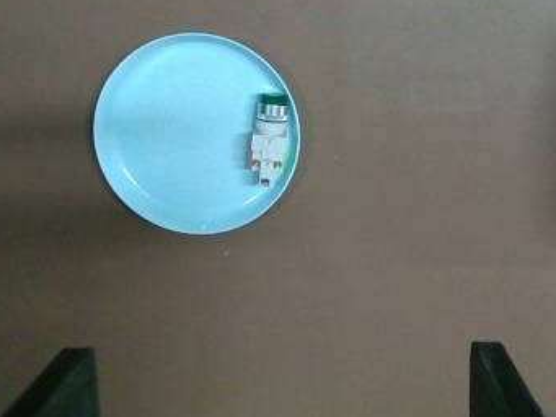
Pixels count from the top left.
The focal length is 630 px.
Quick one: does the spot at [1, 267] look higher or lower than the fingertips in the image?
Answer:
higher
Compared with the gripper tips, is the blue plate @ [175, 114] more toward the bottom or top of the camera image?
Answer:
top
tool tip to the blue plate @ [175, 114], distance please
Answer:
0.439m
